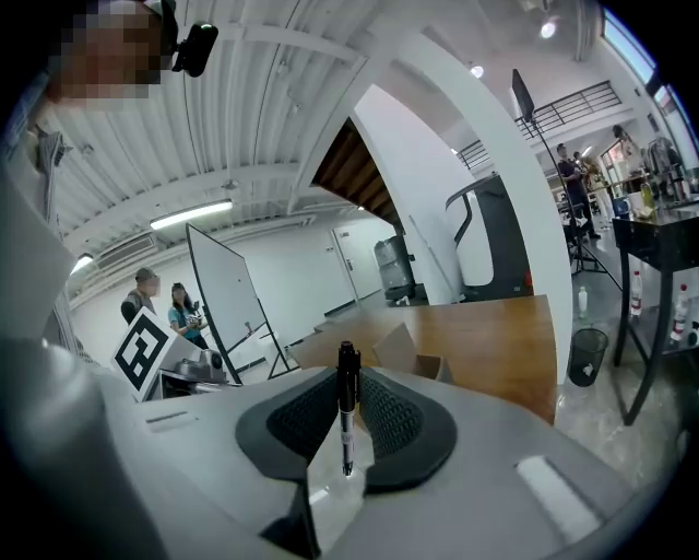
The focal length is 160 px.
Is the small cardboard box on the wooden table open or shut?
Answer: The small cardboard box is open.
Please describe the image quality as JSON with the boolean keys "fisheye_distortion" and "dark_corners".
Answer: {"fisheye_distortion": true, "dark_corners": true}
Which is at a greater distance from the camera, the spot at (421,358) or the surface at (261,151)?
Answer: the surface at (261,151)
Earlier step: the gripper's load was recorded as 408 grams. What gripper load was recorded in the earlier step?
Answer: 408 grams
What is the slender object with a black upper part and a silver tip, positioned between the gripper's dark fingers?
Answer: A pen
